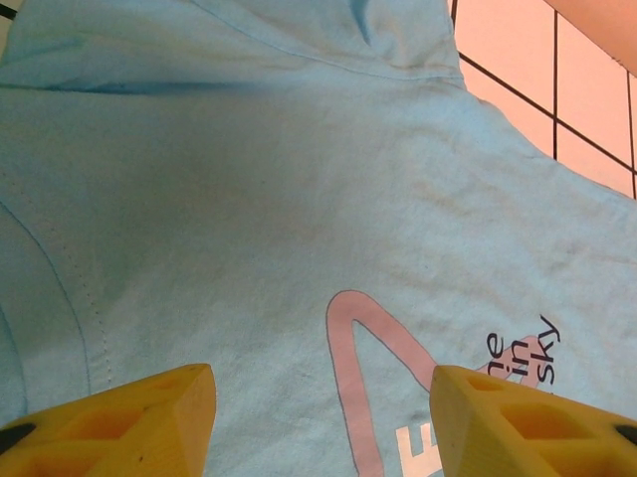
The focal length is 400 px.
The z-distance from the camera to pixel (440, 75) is 222 mm.
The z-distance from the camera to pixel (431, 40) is 225 mm.
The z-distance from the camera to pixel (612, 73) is 323 mm.
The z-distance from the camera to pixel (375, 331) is 171 mm.
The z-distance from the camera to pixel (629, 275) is 279 mm.
